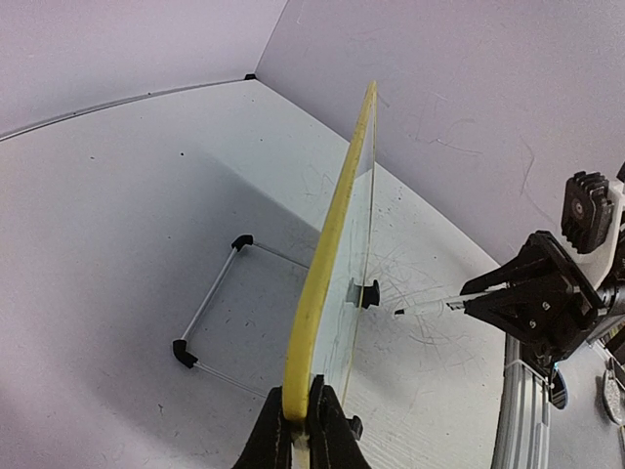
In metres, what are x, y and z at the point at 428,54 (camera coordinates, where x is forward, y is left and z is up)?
(0.559, -0.241, 0.339)

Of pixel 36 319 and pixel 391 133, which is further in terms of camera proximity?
pixel 391 133

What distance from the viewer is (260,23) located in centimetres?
63.4

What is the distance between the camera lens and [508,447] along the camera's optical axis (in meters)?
0.295

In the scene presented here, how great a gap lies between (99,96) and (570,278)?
2.046 ft

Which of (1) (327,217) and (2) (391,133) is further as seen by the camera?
(2) (391,133)

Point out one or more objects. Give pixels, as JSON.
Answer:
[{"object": "wire stand", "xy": [204, 304]}]

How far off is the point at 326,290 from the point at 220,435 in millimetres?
203

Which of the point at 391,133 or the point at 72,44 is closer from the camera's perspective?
the point at 72,44

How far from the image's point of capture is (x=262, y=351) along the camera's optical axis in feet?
0.927

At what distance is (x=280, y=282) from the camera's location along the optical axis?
0.348 m

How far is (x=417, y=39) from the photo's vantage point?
556 millimetres

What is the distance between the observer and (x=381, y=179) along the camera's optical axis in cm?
62.2

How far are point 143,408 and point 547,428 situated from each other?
0.512 meters

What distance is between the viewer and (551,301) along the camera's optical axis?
0.633 ft

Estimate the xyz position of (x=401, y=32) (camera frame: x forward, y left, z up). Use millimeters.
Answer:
(565, -193, 388)

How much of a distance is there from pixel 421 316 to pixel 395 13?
562 mm

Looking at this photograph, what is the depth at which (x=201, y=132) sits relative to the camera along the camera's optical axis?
474 millimetres
